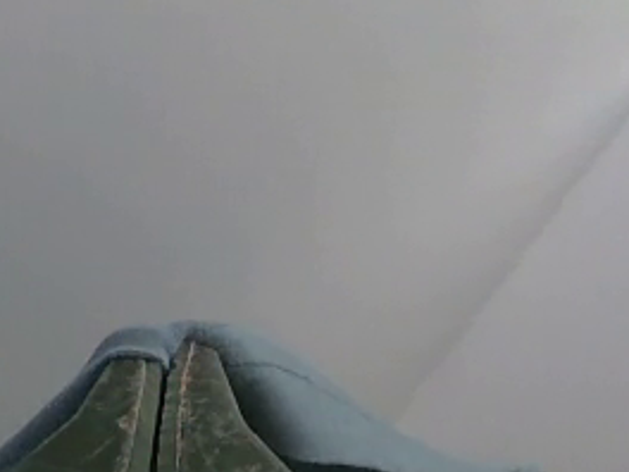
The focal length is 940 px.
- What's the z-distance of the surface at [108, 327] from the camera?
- 479 mm
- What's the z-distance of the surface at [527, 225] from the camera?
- 870 mm
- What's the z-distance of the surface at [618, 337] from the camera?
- 874 mm
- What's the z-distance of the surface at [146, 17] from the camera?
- 369 mm
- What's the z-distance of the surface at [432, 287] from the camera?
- 786 mm
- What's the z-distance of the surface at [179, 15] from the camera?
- 383 mm
